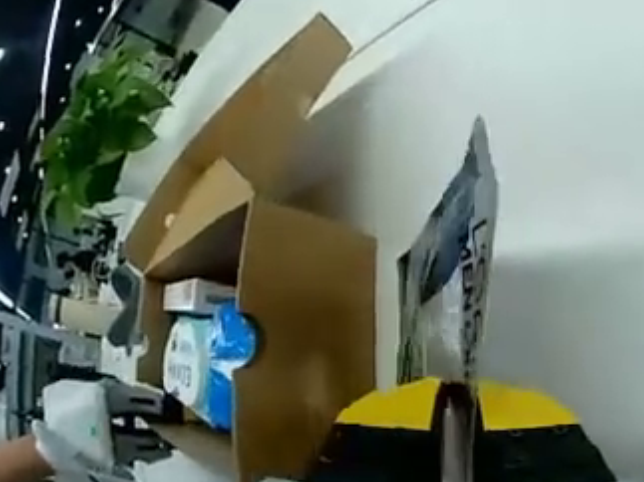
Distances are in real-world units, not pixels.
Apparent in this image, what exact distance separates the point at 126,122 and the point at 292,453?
70.3cm

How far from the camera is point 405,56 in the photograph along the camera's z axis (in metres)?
0.30

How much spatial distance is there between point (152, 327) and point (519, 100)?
0.42 m

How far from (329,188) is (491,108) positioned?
15.2 cm

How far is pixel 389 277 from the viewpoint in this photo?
0.26m

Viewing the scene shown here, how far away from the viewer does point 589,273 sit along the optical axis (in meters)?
0.15

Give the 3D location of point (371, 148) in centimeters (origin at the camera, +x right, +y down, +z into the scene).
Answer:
(3.6, -6.8, 30.3)

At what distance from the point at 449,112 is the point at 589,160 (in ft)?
0.34

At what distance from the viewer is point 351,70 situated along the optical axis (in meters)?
0.36

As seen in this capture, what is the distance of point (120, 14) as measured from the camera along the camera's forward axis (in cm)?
475.9

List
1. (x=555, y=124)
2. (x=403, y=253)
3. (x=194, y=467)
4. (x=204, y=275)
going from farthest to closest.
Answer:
(x=194, y=467) > (x=204, y=275) > (x=403, y=253) > (x=555, y=124)

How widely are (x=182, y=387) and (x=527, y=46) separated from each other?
0.38 m

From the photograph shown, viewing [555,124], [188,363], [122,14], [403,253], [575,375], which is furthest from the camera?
[122,14]

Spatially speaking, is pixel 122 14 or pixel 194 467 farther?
pixel 122 14

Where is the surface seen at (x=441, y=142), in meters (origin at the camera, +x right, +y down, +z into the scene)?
(0.072, -0.060, 0.245)

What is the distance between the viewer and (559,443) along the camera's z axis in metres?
0.07

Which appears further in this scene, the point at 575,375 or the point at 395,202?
the point at 395,202

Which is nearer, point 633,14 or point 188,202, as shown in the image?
point 633,14

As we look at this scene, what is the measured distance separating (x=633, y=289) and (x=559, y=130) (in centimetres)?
8.9

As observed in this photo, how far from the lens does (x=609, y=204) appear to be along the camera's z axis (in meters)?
0.15

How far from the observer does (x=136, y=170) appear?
2.519 feet

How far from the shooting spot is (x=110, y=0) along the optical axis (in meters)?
4.66

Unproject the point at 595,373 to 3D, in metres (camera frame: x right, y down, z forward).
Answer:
(0.107, 0.059, 0.140)
